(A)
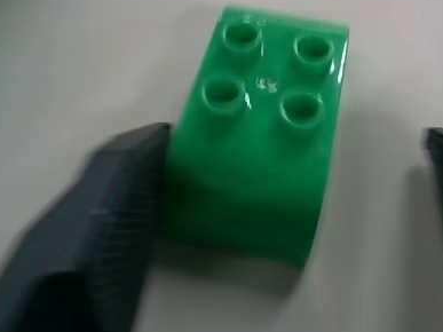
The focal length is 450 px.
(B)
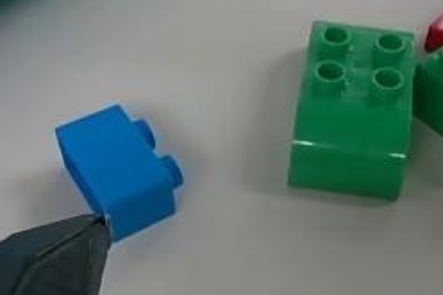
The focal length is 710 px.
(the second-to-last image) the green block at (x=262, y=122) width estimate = 30 mm
